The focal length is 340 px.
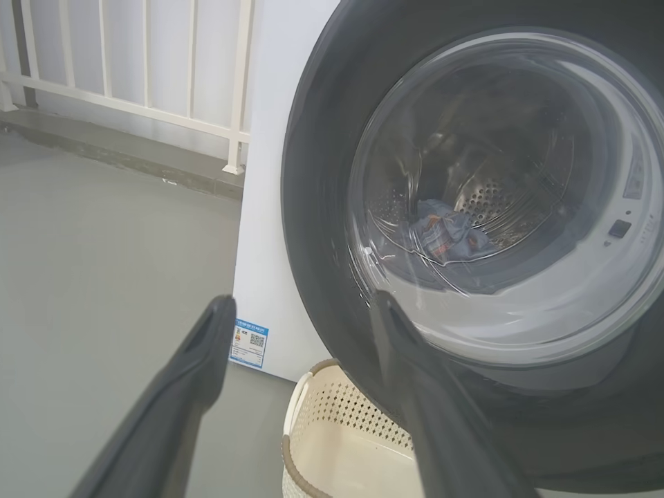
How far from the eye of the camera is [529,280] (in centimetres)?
48.7

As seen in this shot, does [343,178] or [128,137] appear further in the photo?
[128,137]

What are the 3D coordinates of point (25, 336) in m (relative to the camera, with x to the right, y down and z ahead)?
(-0.579, 0.167, 0.596)

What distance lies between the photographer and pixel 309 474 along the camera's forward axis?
1.733ft

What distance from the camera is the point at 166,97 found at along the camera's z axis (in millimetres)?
1110

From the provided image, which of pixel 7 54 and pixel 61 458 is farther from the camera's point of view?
pixel 7 54

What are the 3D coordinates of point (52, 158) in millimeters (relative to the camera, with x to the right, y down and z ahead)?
(-1071, -347, 1209)

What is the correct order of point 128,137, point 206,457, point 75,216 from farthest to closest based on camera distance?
point 128,137
point 75,216
point 206,457

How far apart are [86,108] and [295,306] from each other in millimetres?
1283

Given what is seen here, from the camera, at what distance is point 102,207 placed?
1022mm

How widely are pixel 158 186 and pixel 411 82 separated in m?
1.123

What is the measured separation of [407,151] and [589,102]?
7.79 inches

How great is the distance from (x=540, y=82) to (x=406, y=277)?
11.29 inches

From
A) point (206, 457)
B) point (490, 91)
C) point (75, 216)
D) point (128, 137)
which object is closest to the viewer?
point (490, 91)

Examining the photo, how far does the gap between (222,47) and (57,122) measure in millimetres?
759

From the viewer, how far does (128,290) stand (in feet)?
2.497

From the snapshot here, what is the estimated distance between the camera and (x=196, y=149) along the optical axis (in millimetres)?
1258

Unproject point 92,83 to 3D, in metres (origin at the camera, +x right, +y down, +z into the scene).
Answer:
(-0.845, -0.586, 1.114)

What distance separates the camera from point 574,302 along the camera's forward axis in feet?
1.554

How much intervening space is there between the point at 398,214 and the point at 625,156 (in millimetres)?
266

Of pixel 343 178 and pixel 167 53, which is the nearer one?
pixel 343 178

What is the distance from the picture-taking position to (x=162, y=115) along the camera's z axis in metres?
1.129

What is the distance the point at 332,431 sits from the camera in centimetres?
59.4
